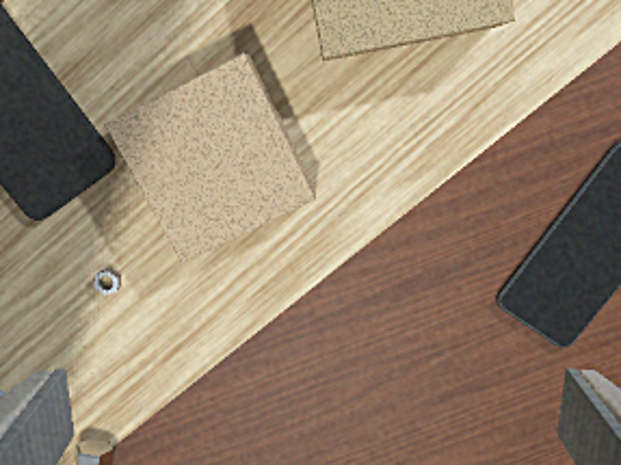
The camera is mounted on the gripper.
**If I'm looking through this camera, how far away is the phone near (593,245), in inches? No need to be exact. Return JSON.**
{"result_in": 18}

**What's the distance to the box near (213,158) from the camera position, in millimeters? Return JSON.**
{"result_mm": 415}

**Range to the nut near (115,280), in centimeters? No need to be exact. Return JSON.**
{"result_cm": 46}

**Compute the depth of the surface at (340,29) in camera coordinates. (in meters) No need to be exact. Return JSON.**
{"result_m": 0.38}

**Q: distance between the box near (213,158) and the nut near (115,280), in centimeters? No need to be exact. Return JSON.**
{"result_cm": 12}

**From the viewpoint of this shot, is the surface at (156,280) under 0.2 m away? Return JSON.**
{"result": false}

